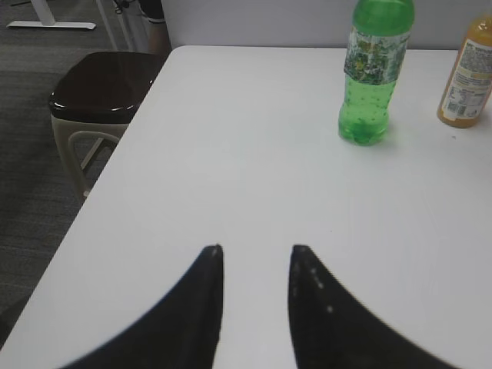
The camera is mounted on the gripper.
(1) To get my fingers lined up with the soda bottle at pixel (373,72), which way and how far do I move sideways, in cm?
Solution: right by 12.8
(2) What translation of the gripper, in its own frame, lands the fingertips on the juice bottle at pixel (469,72), in cm?
Solution: right by 24.9, up by 2.8, forward by 35.0
(3) Project the fingertip-to-soda bottle at pixel (373,72) vector onto the approach axis: how long is it, in cm?
Solution: 31.2
